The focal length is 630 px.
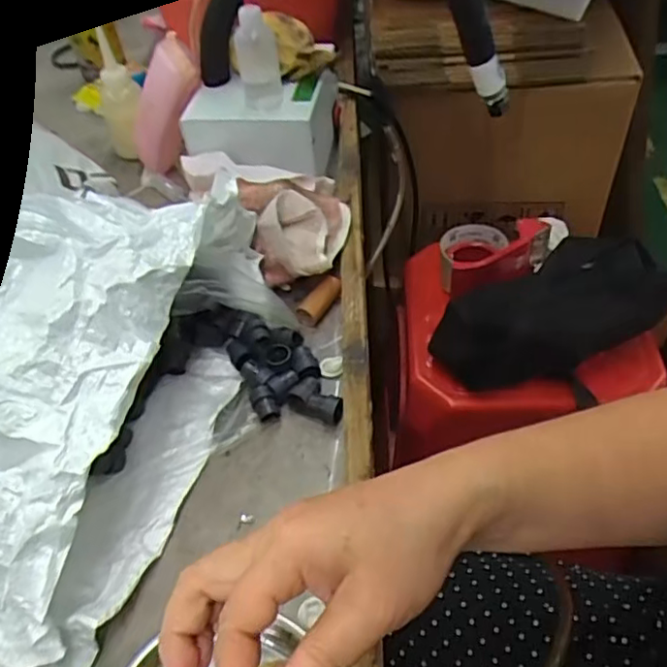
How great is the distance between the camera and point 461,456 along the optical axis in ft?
0.931

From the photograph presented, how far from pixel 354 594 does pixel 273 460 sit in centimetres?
22.4

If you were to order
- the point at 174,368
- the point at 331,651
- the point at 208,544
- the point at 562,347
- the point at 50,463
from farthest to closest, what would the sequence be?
the point at 562,347 → the point at 174,368 → the point at 208,544 → the point at 50,463 → the point at 331,651

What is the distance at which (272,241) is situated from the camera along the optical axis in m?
0.532

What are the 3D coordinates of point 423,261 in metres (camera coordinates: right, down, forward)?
(0.122, -0.098, 0.855)

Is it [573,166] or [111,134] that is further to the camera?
[573,166]

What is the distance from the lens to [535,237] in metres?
0.772

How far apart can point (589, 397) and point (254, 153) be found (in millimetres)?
443

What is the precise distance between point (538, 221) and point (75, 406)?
0.622 m

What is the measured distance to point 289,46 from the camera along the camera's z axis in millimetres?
642

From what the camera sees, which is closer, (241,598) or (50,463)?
(241,598)

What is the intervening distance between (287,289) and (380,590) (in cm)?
36.5

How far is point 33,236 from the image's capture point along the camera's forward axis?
0.406 meters

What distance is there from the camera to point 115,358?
15.00 inches

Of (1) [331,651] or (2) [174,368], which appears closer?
(1) [331,651]

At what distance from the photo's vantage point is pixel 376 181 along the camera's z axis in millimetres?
885

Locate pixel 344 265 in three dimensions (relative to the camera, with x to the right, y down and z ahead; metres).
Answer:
(0.010, -0.061, 0.564)

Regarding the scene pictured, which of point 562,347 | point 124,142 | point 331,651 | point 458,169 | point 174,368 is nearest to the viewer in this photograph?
point 331,651

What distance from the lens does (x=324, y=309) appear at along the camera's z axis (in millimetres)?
549

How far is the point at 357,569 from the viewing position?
0.243 meters

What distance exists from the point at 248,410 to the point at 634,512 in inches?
11.16

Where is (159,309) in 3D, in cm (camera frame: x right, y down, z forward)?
(-11.1, -1.5, 40.0)

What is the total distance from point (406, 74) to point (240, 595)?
28.48 inches
